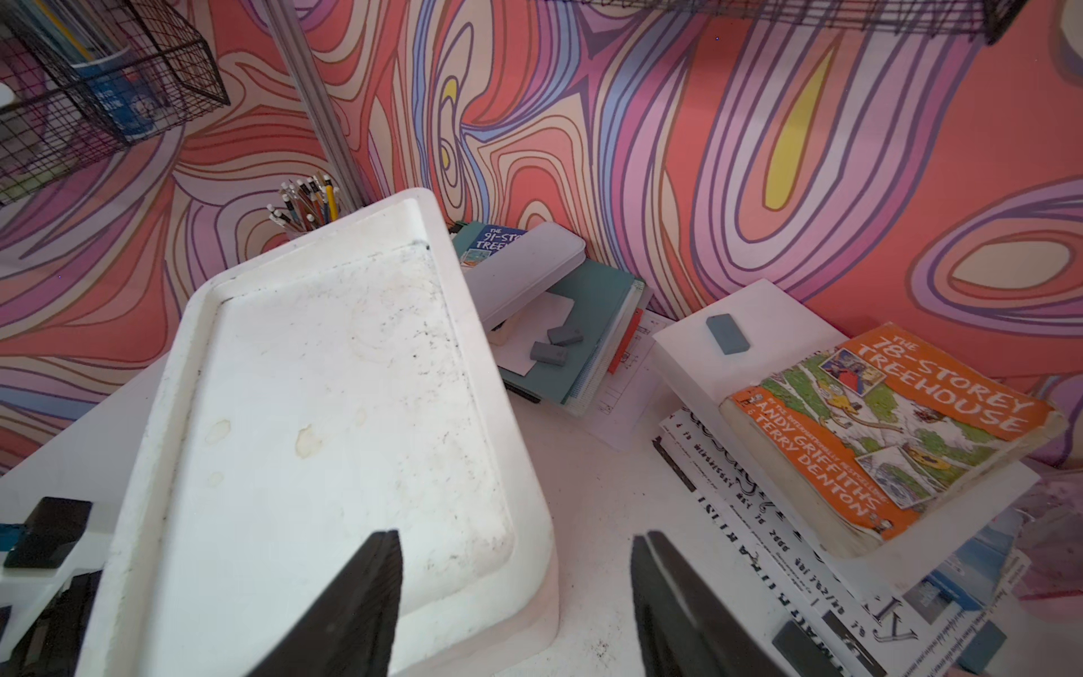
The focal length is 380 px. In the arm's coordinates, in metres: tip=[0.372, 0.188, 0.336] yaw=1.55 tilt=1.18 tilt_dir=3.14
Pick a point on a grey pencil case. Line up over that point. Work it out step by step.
Grey pencil case: pixel (528, 276)
Where the gripper would land: (532, 601)
Error right in the image ≈ -0.007 m
Error up in the image ≈ 0.371 m
Image right, in the arm's axes = (cos(yaw), sin(yaw)) = (cos(1.55), sin(1.55)) = (0.021, 1.000)
Image up, in the arm's axes = (-sin(yaw), cos(yaw)) = (-1.000, 0.021)
Move = error right × image right + error up × image up = -0.007 × (0.021, 1.000) + 0.371 × (-1.000, 0.021) = (-0.371, 0.001) m
Goal = tip + move = (0.372, 0.188) + (-0.371, 0.001) = (0.001, 0.189) m
Distance to move = √((-0.371)² + 0.001²) = 0.371 m
Already lined up (within 0.02 m)? 0.371 ≥ 0.02, so no
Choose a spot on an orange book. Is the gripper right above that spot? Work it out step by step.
Orange book: pixel (891, 429)
Where the gripper would land: (532, 601)
Error right in the image ≈ 0.287 m
Error up in the image ≈ 0.126 m
Image right, in the arm's axes = (cos(yaw), sin(yaw)) = (cos(1.55), sin(1.55)) = (0.021, 1.000)
Image up, in the arm's axes = (-sin(yaw), cos(yaw)) = (-1.000, 0.021)
Move = error right × image right + error up × image up = 0.287 × (0.021, 1.000) + 0.126 × (-1.000, 0.021) = (-0.120, 0.290) m
Goal = tip + move = (0.372, 0.188) + (-0.120, 0.290) = (0.252, 0.478) m
Distance to move = √((-0.120)² + 0.290²) = 0.314 m
Lined up (within 0.02 m)? 0.314 ≥ 0.02, so no
